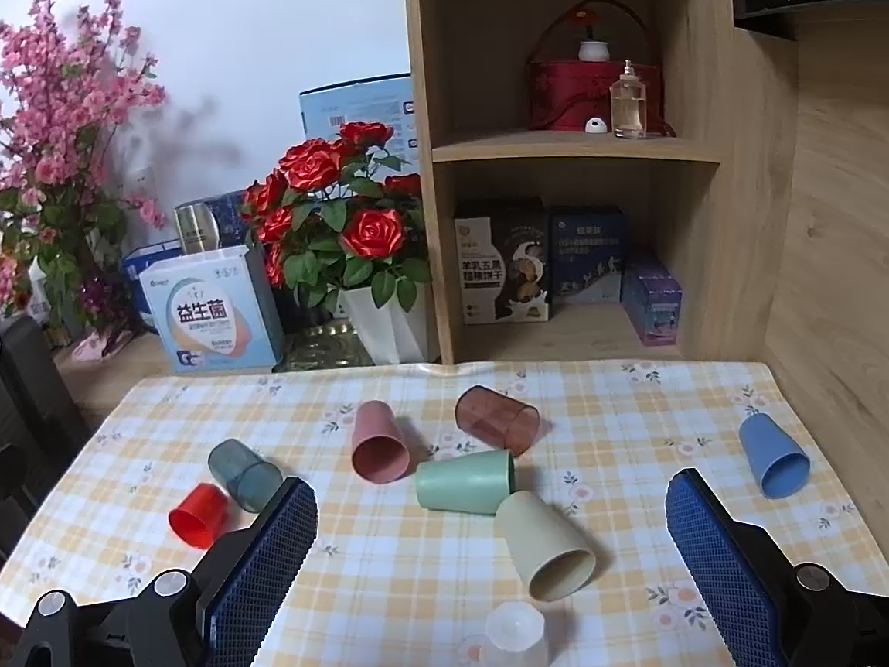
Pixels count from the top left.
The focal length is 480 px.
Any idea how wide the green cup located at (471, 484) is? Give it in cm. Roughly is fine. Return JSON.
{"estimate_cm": 6}
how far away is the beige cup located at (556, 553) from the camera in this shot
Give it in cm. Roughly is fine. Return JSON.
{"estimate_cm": 40}
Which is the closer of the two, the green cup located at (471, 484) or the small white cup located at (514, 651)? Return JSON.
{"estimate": "small white cup"}
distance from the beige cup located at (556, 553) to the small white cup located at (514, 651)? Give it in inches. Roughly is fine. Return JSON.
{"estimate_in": 4}
